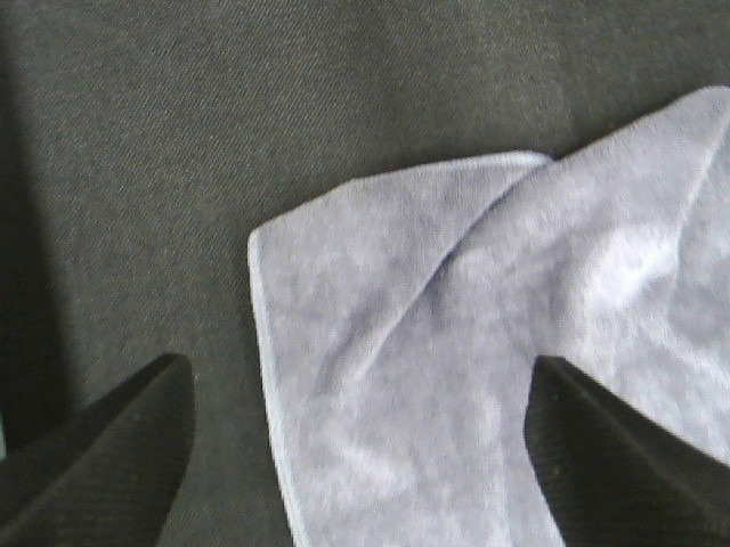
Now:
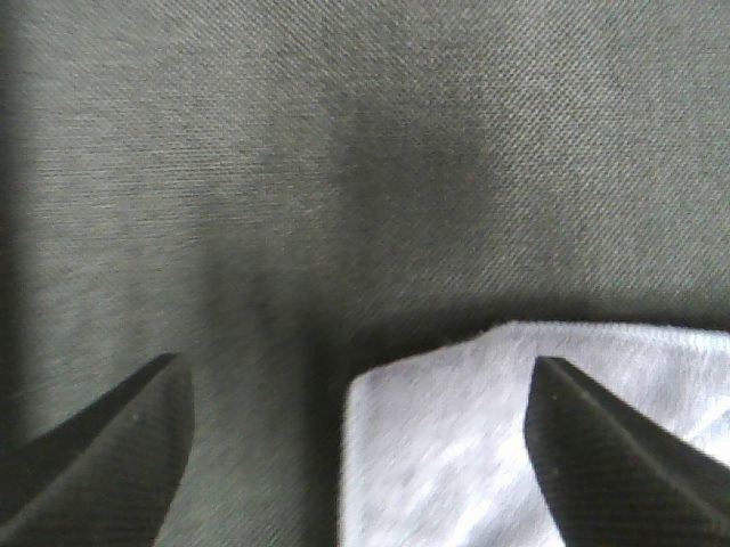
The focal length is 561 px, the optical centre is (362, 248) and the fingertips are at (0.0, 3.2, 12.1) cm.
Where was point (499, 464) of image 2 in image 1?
[357, 268]
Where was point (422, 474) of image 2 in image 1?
[304, 280]
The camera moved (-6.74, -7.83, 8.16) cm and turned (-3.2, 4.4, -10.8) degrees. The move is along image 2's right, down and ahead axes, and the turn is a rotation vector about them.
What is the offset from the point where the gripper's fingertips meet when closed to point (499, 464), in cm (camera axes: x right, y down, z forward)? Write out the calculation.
Same point in image 1: (357, 268)
Lens distortion: small
Without the rotation = (357, 268) rotated by (3.2, -4.4, 10.8) degrees = (313, 231)
Disparity in y = 231 - 464 = -233 px
Pixels from centre = 231 - 248 = -17 px
Depth = (focal length · move down - pixels from centre · move ahead) / disparity = (561 · (-7.83) - (-17) · 8.16) / (-233) = (-4392.63 - (-138.72)) / (-233) = -4253.91 / (-233) = 18.3 cm
Right of the camera = (x - centre x) · depth / focal length = (499 - 362) · 18.3 / 561 = 4.5 cm
Down from the camera = (y - centre y) · depth / focal length = (464 - 248) · 18.3 / 561 = 7.0 cm
Offset = (right, down, depth) - fingertips = (4.5, 7.0, 18.3) - (0.0, 3.2, 12.1) = (4.5, 3.8, 6.2) cm
Would closing now pinch that exact spot? no
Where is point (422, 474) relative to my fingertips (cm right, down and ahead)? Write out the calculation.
Same point in image 1: (304, 280)
Lens distortion: small
Without the rotation = (304, 280) rotated by (3.2, -4.4, 10.8) degrees = (258, 233)
Disparity in y = 233 - 474 = -241 px
Pixels from centre = 233 - 248 = -15 px
Depth = (focal length · move down - pixels from centre · move ahead) / disparity = (561 · (-7.83) - (-15) · 8.16) / (-241) = (-4392.63 - (-122.4)) / (-241) = -4270.23 / (-241) = 17.7 cm
Right of the camera = (x - centre x) · depth / focal length = (422 - 362) · 17.7 / 561 = 1.9 cm
Down from the camera = (y - centre y) · depth / focal length = (474 - 248) · 17.7 / 561 = 7.1 cm
Offset = (right, down, depth) - fingertips = (1.9, 7.1, 17.7) - (0.0, 3.2, 12.1) = (1.9, 3.9, 5.6) cm
Would closing now pinch that exact spot? no
